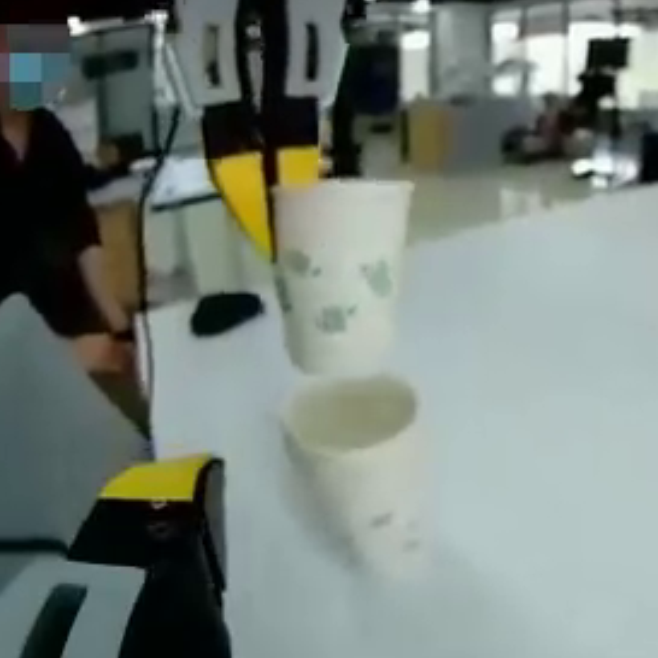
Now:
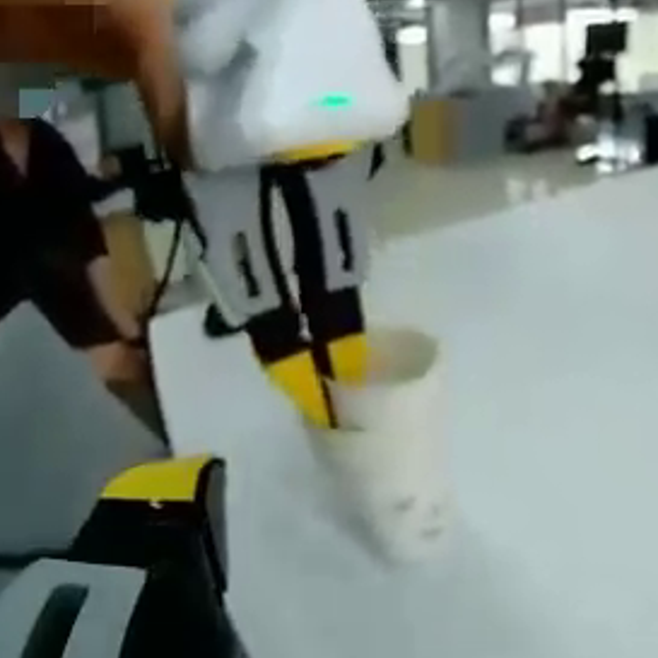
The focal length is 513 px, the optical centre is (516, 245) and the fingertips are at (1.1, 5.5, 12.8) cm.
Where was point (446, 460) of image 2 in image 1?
[427, 477]
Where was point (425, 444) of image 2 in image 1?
[404, 463]
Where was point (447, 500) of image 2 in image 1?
[424, 515]
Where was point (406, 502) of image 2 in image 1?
[383, 517]
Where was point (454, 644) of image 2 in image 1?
[428, 655]
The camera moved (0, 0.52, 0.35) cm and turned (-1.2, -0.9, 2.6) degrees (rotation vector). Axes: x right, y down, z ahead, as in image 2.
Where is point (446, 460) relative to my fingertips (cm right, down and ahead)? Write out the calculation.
Same point in image 1: (427, 477)
Lens distortion: too large to triangulate
Depth ≈ 24.1 cm
Right of the camera ≈ -3.6 cm
Down from the camera ≈ 10.9 cm
From the fingertips = (right, down, depth) − fingertips = (-3.6, 10.9, 24.1) − (1.1, 5.5, 12.8) = (-4.7, 5.4, 11.3) cm
Between the fingers? no
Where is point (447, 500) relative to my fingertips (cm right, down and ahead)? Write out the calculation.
Same point in image 1: (424, 515)
Lens distortion: too large to triangulate
Depth ≈ 24.5 cm
Right of the camera ≈ -3.7 cm
Down from the camera ≈ 13.4 cm
From the fingertips = (right, down, depth) − fingertips = (-3.7, 13.4, 24.5) − (1.1, 5.5, 12.8) = (-4.8, 7.9, 11.7) cm
Between the fingers? no
